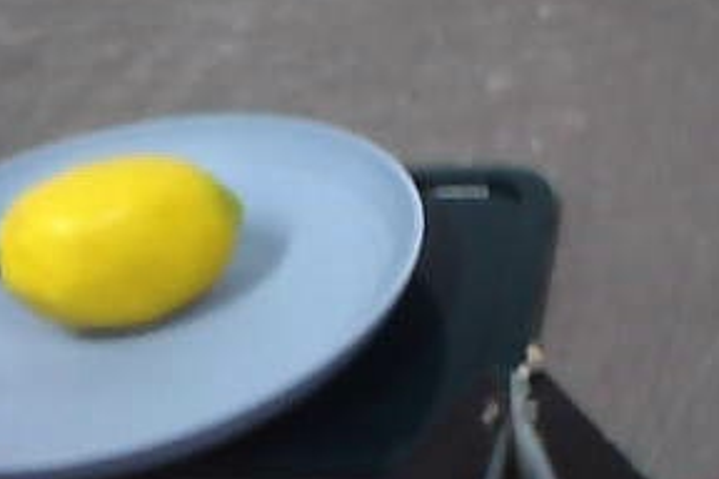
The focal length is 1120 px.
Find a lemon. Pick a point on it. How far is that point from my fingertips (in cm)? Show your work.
Where the fingertips would meet: pixel (520, 451), depth ~ 12.3 cm
Lemon: pixel (111, 245), depth ~ 35.0 cm
Forward = object depth - fingertip depth = 35.0 - 12.3 = 22.7 cm
Right of the fingertips ~ -12.5 cm
Down from the fingertips ~ -1.0 cm
Straight-line distance = sqrt(forward**2 + right**2 + down**2) = sqrt(22.7**2 + (-12.5)**2 + (-1.0)**2) = 25.9 cm
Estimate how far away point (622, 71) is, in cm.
52.5
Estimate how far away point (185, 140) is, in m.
0.448
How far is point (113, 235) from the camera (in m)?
0.351
